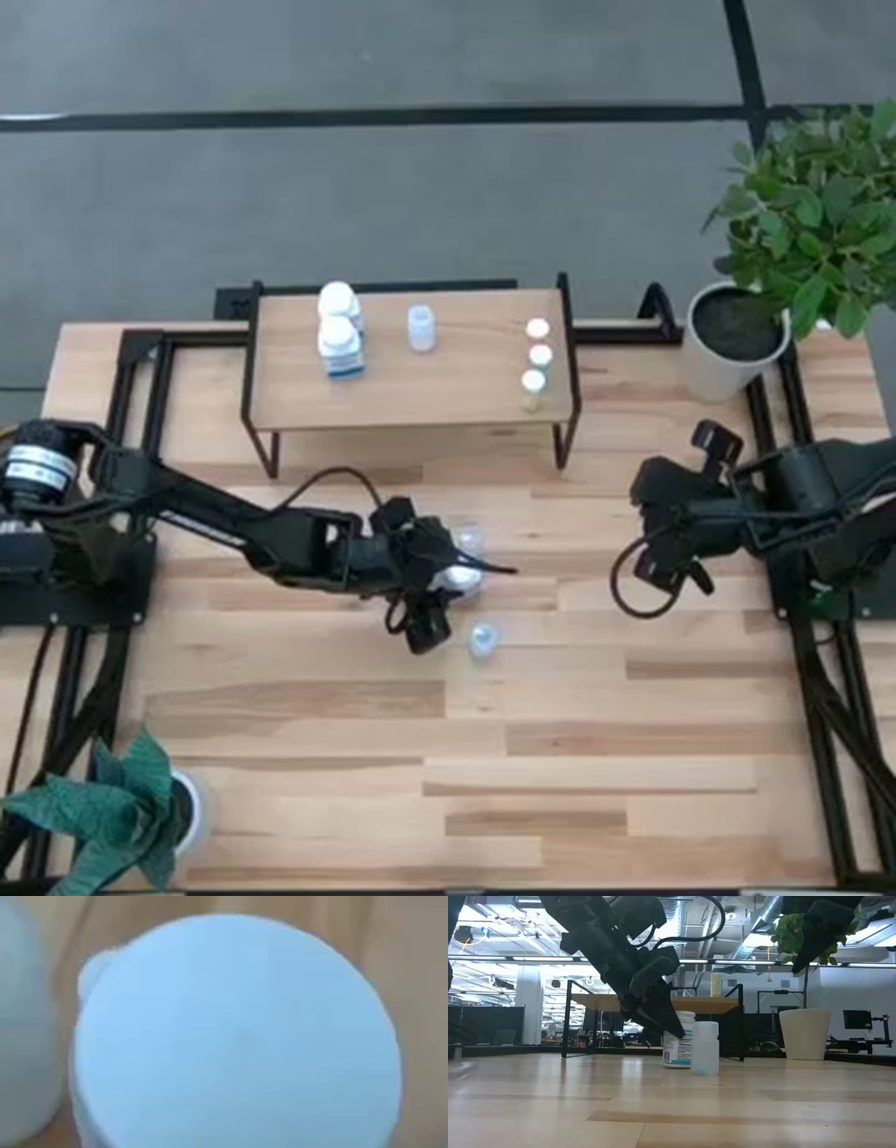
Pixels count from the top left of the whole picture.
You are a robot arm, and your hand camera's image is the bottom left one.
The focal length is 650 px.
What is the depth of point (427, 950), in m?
0.18
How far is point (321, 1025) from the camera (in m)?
0.08
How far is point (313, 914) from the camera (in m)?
0.18
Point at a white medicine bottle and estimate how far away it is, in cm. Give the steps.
Position in the image: (237, 1096)
Endpoints: (78, 1129), (401, 1075)
Apparent size = √((401 - 78)² + (1129 - 1075)²) = 327 px
Physical size ≈ 4.1 cm
Depth = focal length × physical size / apparent size = 650 × 4.1 / 327 = 8.1 cm
